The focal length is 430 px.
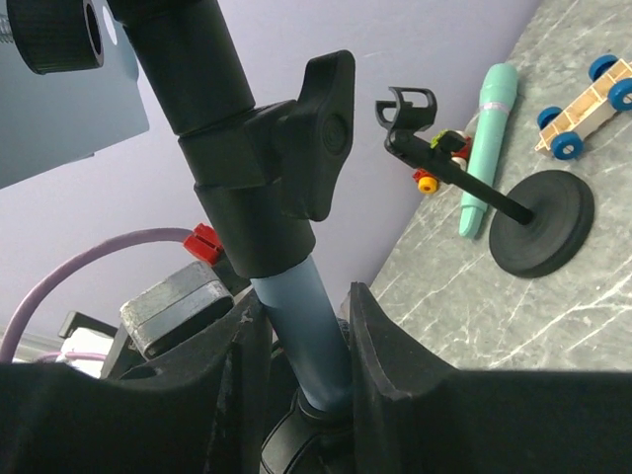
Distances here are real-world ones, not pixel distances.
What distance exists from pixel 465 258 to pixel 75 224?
1.863ft

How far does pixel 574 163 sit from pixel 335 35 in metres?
0.364

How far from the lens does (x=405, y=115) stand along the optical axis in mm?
380

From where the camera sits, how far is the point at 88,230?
66.3cm

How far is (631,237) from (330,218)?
1.444 feet

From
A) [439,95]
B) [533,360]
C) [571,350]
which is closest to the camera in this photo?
[571,350]

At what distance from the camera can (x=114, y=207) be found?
655 mm

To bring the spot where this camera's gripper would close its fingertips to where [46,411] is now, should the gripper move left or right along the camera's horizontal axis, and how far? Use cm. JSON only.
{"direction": "left", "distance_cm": 1.8}

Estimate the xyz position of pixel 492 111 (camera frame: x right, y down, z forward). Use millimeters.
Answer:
(222, -159, 533)

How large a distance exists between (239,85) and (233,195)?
26mm

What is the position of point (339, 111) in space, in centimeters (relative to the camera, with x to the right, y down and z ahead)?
(0.5, -3.0, 10.1)

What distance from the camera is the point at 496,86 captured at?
53.9 centimetres

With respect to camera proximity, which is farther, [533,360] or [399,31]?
[399,31]

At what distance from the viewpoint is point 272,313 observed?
12.0 centimetres

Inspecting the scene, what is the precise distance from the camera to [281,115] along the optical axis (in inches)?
4.10

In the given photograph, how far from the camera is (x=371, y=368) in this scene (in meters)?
0.073

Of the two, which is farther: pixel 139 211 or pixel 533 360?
pixel 139 211

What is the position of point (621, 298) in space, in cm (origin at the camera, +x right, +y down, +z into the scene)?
(24.0, 4.8, 32.8)

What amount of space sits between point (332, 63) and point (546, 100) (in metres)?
0.497

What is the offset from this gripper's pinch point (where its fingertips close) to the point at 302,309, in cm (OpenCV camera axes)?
(-0.1, 0.2, -3.0)

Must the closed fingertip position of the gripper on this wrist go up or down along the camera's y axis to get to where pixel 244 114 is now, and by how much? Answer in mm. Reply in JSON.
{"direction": "up", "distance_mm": 48}

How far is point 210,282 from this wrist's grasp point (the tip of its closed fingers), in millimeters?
53

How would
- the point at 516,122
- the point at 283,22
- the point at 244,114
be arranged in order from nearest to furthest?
the point at 244,114 → the point at 516,122 → the point at 283,22

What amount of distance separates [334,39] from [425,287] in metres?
0.373

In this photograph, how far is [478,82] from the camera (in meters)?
0.659

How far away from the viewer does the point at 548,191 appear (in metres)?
0.417

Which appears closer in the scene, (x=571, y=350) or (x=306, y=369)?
(x=306, y=369)
